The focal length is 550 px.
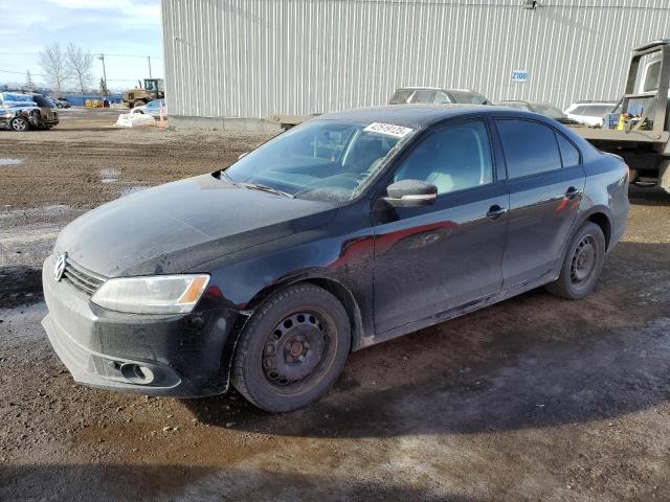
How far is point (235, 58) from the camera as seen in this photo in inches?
944

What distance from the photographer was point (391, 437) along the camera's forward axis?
9.48ft

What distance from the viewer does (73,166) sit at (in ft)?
40.2

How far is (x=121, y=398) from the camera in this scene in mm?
3197

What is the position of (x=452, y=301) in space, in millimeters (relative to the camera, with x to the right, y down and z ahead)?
(779, 336, 3664)

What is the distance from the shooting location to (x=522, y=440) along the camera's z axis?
9.42 feet

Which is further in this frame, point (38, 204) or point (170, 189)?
point (38, 204)

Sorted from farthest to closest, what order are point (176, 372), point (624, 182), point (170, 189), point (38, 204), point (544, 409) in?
1. point (38, 204)
2. point (624, 182)
3. point (170, 189)
4. point (544, 409)
5. point (176, 372)

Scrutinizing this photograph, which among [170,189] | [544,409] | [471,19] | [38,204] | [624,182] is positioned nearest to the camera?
[544,409]

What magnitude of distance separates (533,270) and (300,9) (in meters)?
22.3

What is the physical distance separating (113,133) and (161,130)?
2.46 metres

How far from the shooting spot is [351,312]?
10.5 feet

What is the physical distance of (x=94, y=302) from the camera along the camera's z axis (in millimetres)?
2725

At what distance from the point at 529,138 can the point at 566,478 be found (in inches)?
100.0

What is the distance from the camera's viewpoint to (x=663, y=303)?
4.77 m

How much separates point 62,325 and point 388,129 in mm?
2292

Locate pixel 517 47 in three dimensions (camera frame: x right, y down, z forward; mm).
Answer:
(7895, -8800, 23938)

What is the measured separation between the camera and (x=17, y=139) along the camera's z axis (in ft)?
60.1

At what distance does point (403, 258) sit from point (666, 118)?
7.47m

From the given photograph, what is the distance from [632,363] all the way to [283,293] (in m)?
2.48

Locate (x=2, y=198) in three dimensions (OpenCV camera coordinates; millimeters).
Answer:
(-5218, -830, 8695)

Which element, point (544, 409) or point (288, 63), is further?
point (288, 63)

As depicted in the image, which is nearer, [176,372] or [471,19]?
[176,372]
